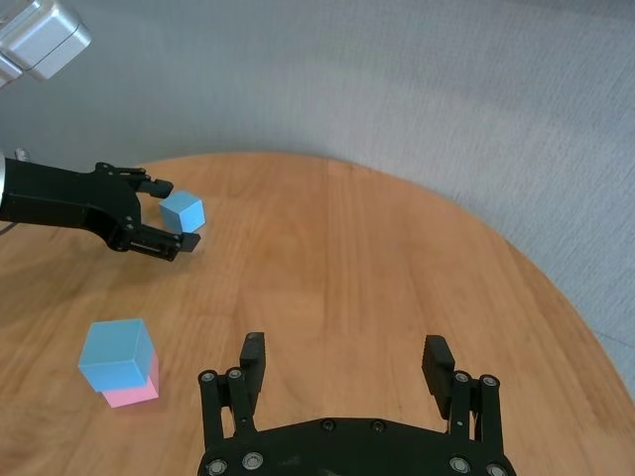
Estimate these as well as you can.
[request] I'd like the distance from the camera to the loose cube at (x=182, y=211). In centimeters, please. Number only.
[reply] 37.5
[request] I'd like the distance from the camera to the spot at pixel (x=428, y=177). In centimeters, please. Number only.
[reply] 48.3
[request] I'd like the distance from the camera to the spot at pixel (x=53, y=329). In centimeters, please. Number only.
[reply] 30.2
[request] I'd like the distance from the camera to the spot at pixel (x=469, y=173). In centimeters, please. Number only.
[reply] 45.4
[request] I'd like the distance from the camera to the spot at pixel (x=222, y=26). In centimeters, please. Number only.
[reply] 51.6
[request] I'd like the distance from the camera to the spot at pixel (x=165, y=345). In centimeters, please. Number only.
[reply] 29.9
